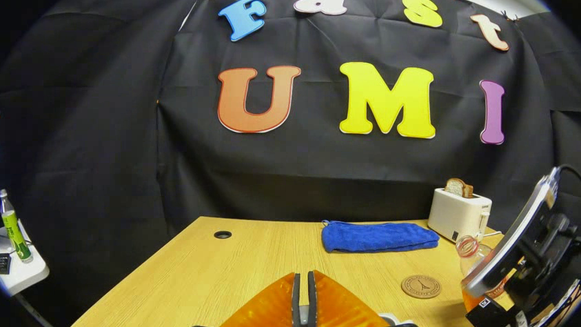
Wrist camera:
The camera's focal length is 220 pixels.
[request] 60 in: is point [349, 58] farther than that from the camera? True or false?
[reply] False
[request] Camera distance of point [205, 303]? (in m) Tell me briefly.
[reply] The distance from the camera to point [205, 303] is 0.286 m.
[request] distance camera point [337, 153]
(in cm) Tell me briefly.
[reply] Relative to the camera, point [337, 153] sits at a depth of 70.0 cm.
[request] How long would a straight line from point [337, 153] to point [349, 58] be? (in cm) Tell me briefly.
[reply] The segment joining point [337, 153] and point [349, 58] has a length of 39.6 cm.
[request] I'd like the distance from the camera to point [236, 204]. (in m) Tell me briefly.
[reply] In this image, the depth of point [236, 204] is roughly 0.761 m.
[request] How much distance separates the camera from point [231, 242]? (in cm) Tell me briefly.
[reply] In camera coordinates, point [231, 242] has a depth of 55.2 cm.
